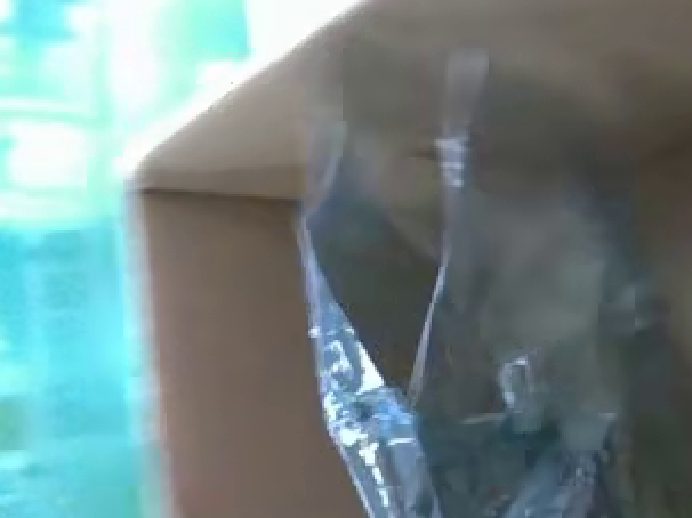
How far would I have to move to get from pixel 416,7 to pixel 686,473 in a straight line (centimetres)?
My estimate is 18.7 cm.
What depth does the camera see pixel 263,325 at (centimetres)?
About 27.5 cm from the camera.
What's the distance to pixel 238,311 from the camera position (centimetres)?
Approximately 27.0 cm.
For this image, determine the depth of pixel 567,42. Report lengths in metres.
Its depth is about 0.198 m.
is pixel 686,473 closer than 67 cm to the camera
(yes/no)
yes
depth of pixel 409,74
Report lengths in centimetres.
Looks like 19.9 cm.
